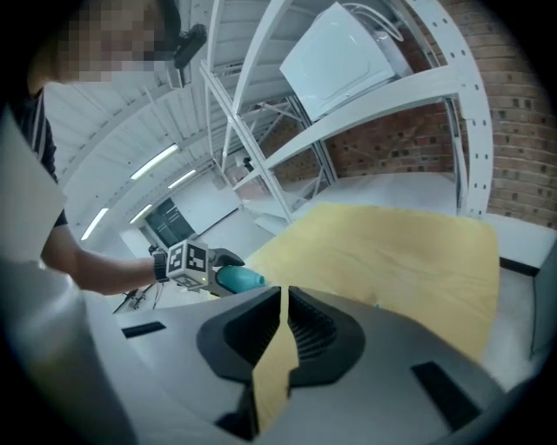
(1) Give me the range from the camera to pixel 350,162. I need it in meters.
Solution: Roughly 1.002 meters from the viewpoint.
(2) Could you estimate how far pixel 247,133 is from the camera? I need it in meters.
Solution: Around 0.745 meters.
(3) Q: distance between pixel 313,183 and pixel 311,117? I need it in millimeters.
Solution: Around 918 millimeters, point to point.
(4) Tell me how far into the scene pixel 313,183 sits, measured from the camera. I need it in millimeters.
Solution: 1262 millimeters or so.
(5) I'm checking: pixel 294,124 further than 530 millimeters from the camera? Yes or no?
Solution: yes
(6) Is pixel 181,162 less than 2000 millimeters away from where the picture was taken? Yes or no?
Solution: no
